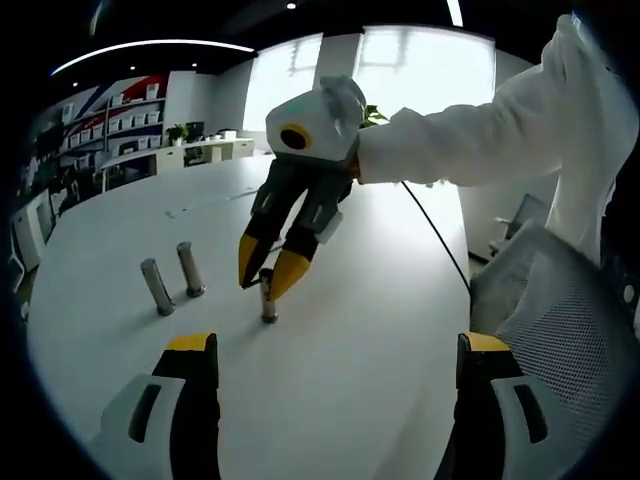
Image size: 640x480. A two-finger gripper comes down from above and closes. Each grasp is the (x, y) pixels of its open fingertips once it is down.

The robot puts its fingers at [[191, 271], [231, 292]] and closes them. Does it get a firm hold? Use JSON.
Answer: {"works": false, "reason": "finger_hits_object"}

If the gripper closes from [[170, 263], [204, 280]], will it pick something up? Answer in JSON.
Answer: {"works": true}

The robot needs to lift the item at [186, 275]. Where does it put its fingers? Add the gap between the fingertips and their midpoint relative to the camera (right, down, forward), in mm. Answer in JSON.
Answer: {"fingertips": [[174, 273], [204, 264]], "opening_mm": 40, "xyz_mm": [-163, 29, 199]}

